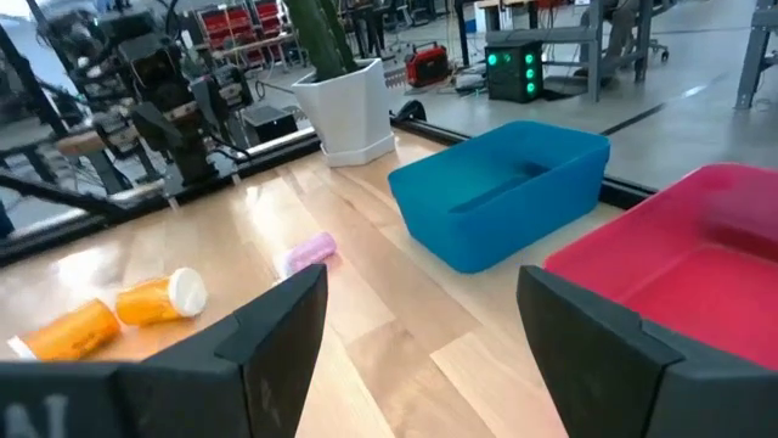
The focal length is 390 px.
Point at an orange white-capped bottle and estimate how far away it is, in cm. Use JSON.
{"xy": [168, 298], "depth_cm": 36.2}
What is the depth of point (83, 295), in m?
0.461
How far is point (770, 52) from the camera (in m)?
2.917
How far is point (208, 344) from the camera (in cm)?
6.2
